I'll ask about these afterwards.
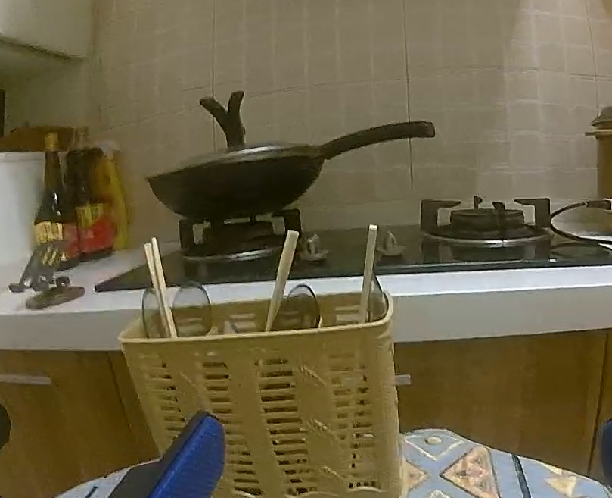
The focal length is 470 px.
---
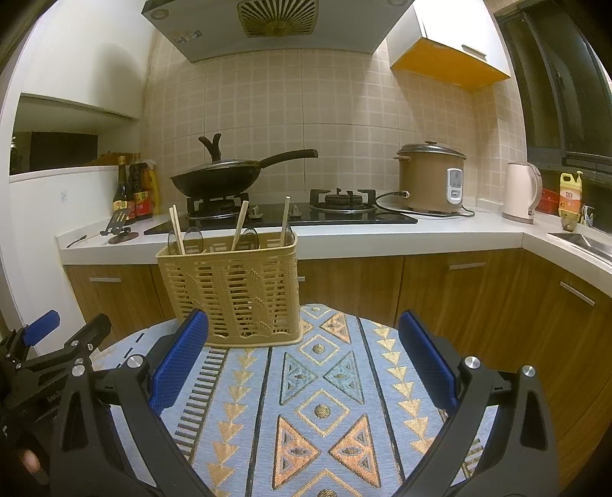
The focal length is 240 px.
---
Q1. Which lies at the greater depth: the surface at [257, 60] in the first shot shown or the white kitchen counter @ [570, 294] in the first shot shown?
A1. surface at [257, 60] in the first shot shown

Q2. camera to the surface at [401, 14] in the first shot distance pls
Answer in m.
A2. 0.949

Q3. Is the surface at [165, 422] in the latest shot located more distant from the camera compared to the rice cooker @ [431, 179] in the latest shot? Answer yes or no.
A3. no

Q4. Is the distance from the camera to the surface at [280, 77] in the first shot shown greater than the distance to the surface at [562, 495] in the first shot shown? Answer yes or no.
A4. yes

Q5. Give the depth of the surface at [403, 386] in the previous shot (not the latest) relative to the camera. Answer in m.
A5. 0.472

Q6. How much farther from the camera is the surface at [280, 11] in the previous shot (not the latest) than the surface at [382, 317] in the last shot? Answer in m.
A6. 0.444

